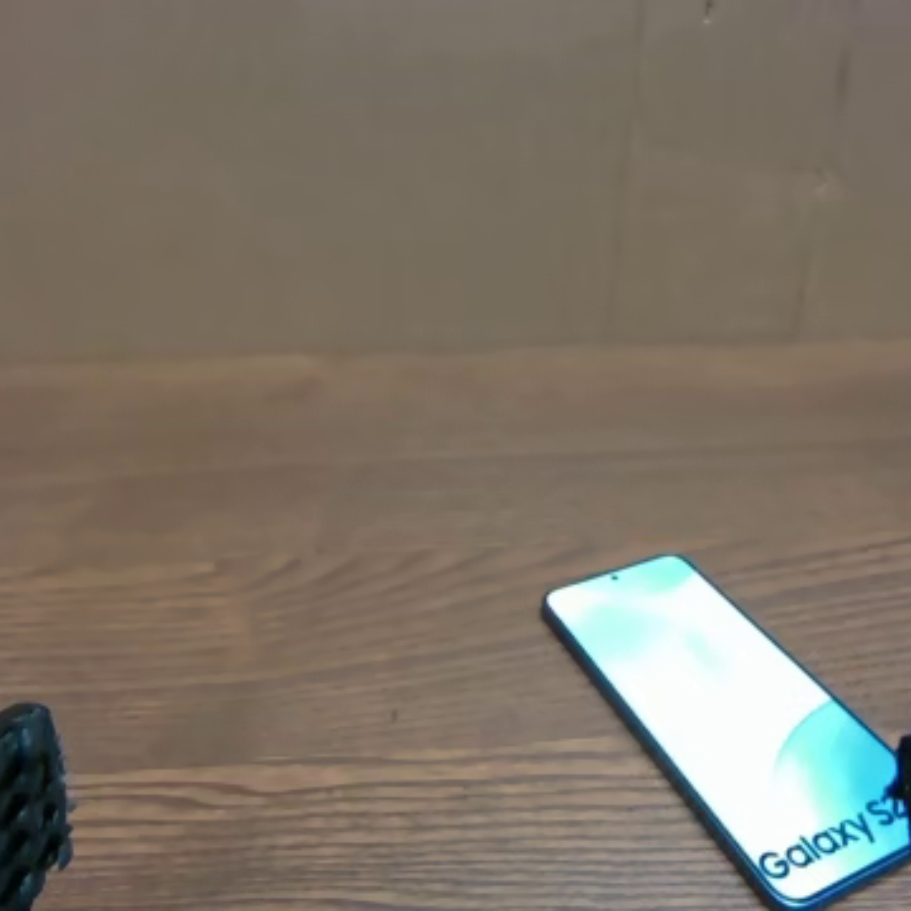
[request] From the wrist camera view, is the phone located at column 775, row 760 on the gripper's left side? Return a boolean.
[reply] False
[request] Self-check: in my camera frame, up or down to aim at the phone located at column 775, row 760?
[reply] Down, in its own frame.
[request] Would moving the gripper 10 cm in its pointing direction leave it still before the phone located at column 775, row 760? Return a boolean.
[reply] True
